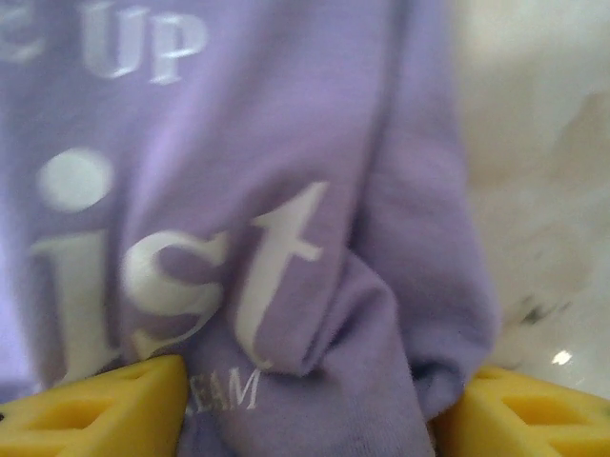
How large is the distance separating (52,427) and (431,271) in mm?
77

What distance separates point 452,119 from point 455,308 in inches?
1.65

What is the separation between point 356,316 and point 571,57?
7.4 centimetres

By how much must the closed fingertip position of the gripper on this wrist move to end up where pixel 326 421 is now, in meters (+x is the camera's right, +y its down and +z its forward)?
(0.003, 0.000, -0.023)

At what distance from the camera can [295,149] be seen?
7.7 cm

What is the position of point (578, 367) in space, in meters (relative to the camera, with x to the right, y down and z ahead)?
(0.066, 0.033, 0.090)

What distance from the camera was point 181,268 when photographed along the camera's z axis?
76mm

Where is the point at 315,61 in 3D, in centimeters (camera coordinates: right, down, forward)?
(0.2, -3.7, 8.1)

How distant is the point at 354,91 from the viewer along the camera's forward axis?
0.080 metres

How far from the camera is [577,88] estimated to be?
0.270 ft

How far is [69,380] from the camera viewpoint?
0.080m

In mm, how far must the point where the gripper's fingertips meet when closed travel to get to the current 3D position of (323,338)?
24

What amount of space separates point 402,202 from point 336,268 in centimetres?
2.0

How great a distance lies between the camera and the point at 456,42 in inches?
3.41

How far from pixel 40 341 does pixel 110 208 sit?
0.101 feet

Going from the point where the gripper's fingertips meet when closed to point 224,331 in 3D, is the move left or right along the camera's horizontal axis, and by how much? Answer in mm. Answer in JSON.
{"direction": "left", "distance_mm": 18}

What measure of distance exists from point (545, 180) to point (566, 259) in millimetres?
19

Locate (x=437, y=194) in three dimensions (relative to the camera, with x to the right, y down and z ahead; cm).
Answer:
(2.8, -0.8, 7.9)

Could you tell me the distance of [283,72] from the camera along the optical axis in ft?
0.262

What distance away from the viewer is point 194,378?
86 millimetres

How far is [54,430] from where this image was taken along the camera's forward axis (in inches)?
2.35
